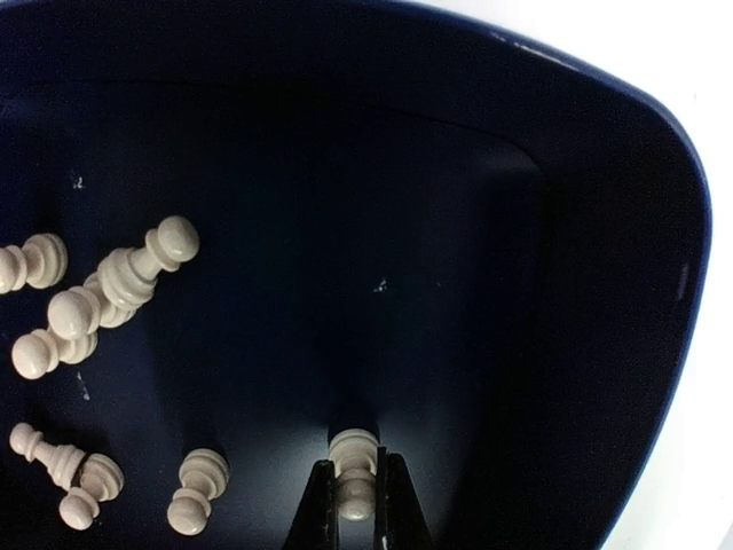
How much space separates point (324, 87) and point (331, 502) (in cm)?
9.2

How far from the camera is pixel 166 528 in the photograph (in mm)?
111

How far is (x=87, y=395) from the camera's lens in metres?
0.10

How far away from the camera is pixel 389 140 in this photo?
9.8cm

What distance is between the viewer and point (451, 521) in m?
0.12

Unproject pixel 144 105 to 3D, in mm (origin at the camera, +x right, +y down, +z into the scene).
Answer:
(-59, -47, 91)

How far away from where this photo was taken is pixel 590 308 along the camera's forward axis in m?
0.08

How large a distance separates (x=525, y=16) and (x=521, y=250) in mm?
73

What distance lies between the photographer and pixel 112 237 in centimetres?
9.5

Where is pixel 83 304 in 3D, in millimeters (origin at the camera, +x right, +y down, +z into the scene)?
(-64, 7, 76)

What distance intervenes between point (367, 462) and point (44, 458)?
10.7 cm

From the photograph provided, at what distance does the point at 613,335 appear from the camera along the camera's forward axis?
0.224 feet

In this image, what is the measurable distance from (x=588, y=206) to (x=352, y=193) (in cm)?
5.9

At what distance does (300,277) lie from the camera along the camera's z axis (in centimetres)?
10.1

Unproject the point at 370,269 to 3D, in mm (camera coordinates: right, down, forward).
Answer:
(3, -2, 102)

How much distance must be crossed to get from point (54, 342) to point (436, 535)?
137 mm

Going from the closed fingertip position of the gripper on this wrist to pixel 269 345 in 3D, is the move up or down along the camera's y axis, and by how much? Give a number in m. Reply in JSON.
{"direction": "up", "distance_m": 0.033}

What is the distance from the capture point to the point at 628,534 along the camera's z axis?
13.5 cm

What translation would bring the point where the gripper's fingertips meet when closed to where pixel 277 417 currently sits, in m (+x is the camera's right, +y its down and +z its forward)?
(-0.023, -0.011, 0.014)

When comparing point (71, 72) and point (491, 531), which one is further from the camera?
point (491, 531)

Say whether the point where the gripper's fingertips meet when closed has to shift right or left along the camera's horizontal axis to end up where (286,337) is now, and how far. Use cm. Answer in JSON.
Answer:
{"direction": "left", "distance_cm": 1.8}

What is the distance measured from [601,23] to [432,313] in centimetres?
11.5

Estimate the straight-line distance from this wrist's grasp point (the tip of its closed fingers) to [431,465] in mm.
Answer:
32

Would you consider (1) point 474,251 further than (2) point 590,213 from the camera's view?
Yes
